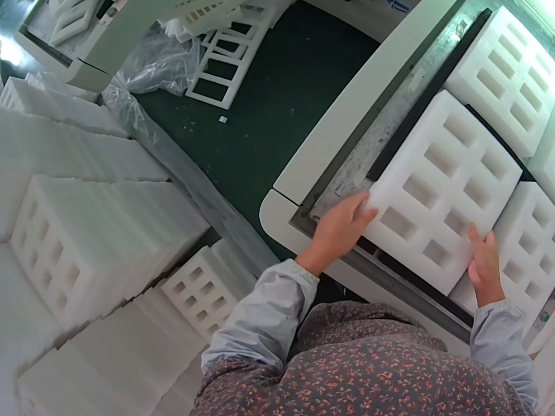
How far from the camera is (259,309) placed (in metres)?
0.367

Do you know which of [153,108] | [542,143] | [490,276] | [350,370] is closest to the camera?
[350,370]

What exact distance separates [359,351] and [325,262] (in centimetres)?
18.2

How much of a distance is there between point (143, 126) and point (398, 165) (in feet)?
4.088

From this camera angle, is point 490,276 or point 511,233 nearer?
point 490,276

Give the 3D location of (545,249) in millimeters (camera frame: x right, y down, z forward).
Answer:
(589, 76, 396)

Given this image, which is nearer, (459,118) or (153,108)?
(459,118)

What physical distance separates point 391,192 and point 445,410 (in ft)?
1.122

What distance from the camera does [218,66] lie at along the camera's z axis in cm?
130.0

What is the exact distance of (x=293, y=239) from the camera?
1.613ft

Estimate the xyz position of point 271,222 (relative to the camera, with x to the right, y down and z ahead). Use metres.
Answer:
(-0.011, 0.026, 0.494)

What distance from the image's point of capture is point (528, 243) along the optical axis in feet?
1.318

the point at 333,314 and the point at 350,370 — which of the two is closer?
the point at 350,370

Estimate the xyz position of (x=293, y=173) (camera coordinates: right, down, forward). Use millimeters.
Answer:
(28, -61, 495)

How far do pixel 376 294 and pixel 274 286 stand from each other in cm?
22.8

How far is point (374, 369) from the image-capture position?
0.631ft

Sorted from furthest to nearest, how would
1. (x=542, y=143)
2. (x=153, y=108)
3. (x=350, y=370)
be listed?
(x=153, y=108)
(x=542, y=143)
(x=350, y=370)

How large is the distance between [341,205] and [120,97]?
4.742 ft

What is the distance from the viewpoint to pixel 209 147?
136.2 cm

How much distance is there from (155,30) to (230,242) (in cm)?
136.2

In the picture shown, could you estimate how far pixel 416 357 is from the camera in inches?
7.79

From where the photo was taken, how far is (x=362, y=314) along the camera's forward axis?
427 mm

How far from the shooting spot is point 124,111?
1.284 metres
